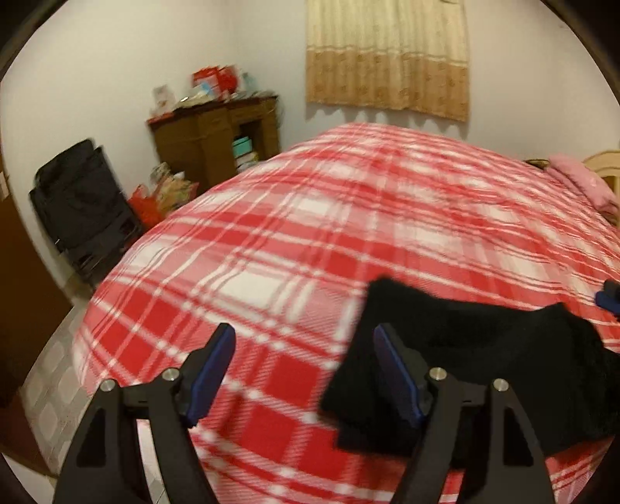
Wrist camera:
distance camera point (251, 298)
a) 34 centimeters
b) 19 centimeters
b
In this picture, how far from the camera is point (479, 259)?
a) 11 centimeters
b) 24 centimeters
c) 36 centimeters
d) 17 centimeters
b
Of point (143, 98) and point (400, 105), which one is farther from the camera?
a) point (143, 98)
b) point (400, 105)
b
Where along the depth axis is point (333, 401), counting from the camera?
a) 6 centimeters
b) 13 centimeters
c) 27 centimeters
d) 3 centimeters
b
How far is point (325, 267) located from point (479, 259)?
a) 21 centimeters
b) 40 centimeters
a
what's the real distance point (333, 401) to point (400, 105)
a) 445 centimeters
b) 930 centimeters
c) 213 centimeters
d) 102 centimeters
c
